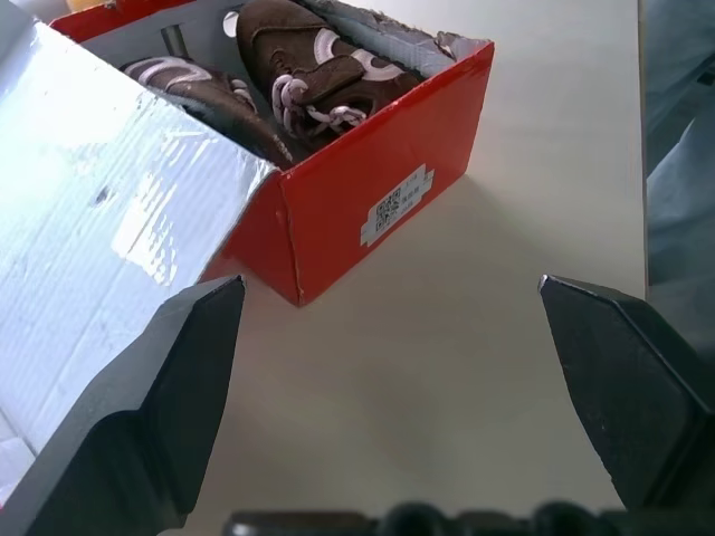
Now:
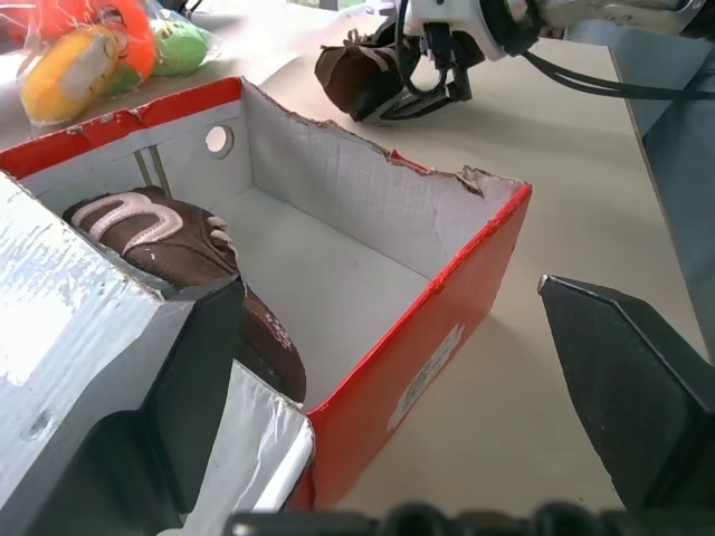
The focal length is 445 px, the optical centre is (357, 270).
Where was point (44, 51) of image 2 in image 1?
out of view
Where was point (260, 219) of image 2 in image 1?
hidden
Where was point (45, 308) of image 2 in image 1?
[100, 123]
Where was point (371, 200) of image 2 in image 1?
hidden
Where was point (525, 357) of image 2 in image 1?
[492, 210]
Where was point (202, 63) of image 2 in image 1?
out of view
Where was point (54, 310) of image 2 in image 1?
[106, 124]
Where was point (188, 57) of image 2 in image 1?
out of view
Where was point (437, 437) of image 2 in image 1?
[407, 262]
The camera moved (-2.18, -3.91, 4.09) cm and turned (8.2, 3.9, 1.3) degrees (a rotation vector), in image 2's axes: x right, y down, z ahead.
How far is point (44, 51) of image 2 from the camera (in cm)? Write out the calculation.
In image 1: out of view, so can't triangulate
Depth by eye ≈ 33.8 cm
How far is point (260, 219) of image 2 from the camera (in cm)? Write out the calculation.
In image 1: hidden, so can't triangulate
Depth by eye ≈ 26.8 cm
